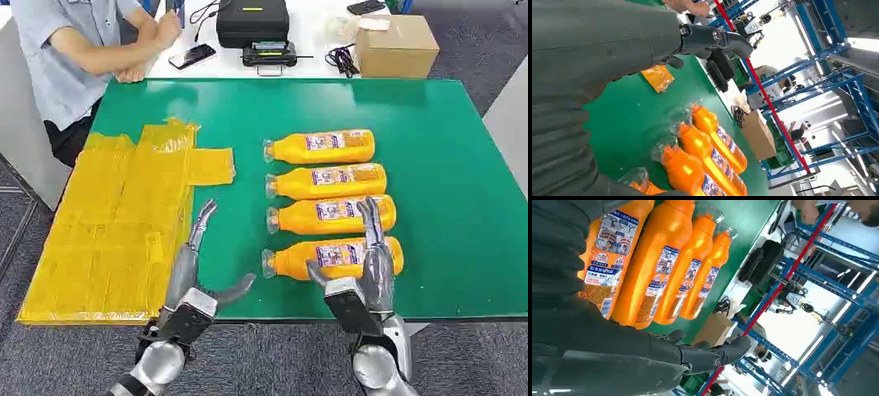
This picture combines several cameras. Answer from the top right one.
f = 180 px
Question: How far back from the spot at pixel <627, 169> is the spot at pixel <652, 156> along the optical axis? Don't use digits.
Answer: forty-three millimetres

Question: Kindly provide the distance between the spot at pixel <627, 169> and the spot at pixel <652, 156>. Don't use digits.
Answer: fifty-one millimetres

